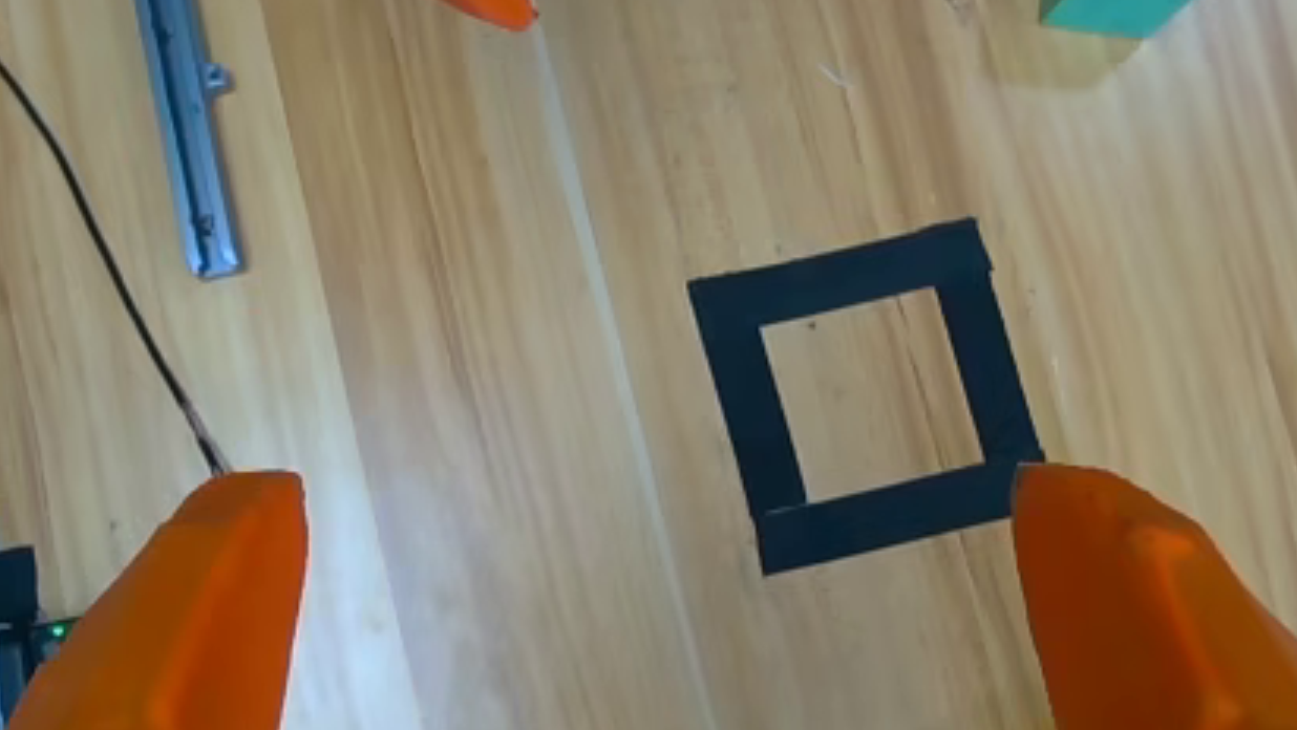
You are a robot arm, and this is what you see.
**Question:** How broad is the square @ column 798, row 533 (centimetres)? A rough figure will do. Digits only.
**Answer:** 10

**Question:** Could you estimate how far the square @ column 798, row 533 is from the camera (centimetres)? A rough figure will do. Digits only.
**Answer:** 41

